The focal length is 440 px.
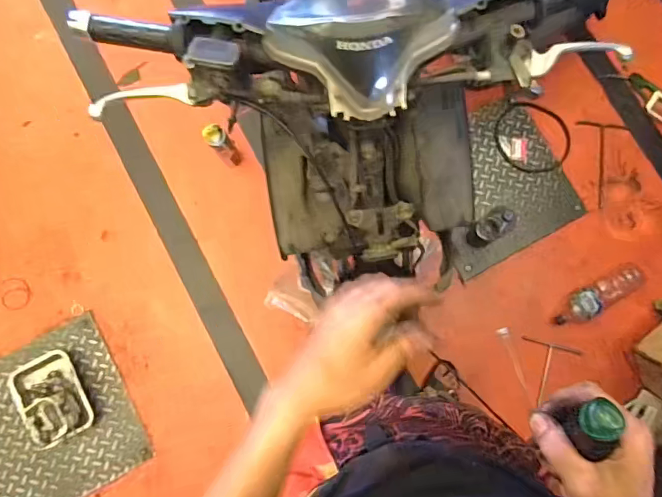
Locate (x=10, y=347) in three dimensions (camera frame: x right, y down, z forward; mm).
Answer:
(-1036, 321, 1537)

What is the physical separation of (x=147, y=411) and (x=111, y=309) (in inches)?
14.19

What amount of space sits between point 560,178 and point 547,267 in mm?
327

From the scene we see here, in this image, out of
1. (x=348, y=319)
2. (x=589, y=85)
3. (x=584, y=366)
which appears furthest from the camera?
(x=589, y=85)

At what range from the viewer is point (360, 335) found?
34.8 centimetres

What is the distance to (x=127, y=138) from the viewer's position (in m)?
1.625

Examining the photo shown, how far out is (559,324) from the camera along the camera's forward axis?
4.706 ft

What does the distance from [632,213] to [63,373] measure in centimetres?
203.4

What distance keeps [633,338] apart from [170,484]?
1.606 m

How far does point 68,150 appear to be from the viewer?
166.6 cm

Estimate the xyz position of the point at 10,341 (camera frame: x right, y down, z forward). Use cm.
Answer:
(-103.8, 30.5, 153.9)

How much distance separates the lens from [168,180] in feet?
5.150

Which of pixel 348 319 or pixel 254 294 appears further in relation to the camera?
pixel 254 294

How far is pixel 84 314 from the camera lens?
5.049 ft

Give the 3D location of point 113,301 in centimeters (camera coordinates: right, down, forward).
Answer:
(-73.2, 18.2, 156.9)

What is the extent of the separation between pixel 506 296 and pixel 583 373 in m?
0.349

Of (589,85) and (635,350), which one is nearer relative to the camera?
(635,350)

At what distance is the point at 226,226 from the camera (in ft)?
5.130

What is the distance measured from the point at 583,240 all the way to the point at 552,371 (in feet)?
1.537

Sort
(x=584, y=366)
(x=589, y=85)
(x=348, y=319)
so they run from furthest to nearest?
(x=589, y=85)
(x=584, y=366)
(x=348, y=319)

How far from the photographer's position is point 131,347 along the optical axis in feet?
5.069

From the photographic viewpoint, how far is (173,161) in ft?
5.178
